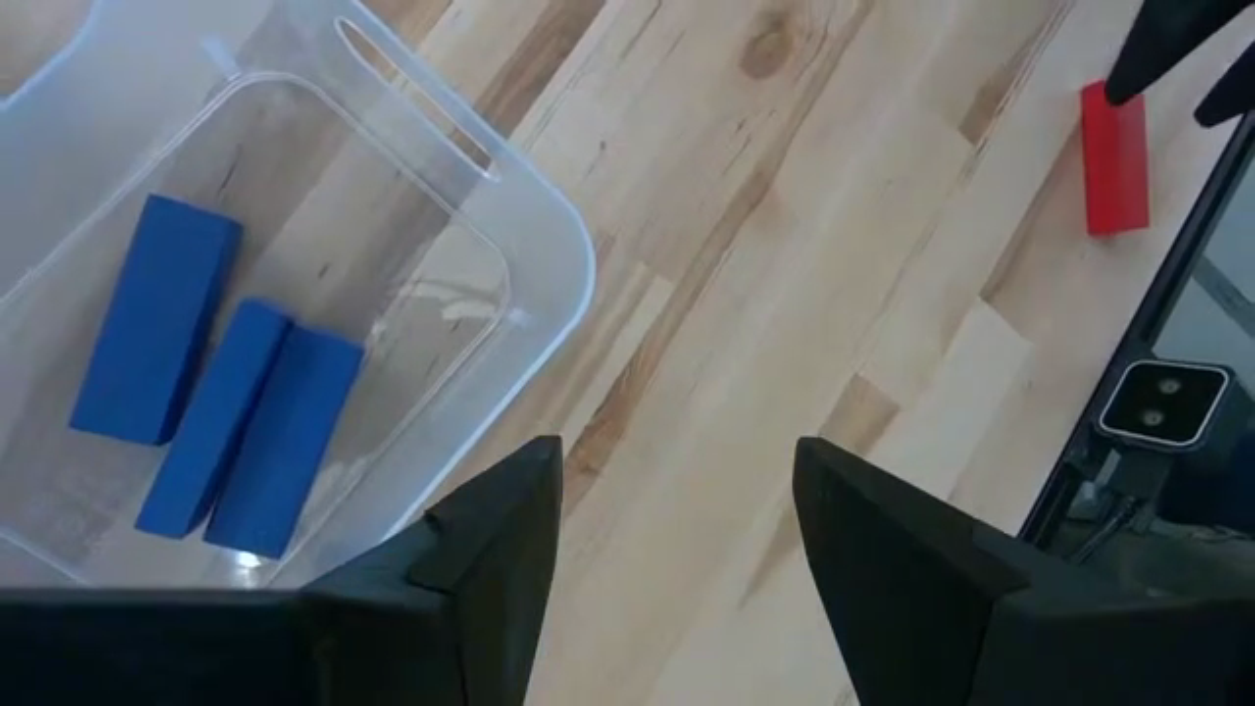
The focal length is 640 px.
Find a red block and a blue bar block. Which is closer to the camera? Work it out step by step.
Red block: pixel (1112, 126), depth ≈ 32.1 cm
Blue bar block: pixel (316, 369), depth ≈ 20.9 cm
Comparison: 20.9 < 32.1
Closer to the camera: blue bar block
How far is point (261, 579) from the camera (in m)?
0.23
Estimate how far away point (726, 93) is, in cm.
26.9
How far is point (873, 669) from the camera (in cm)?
8.2
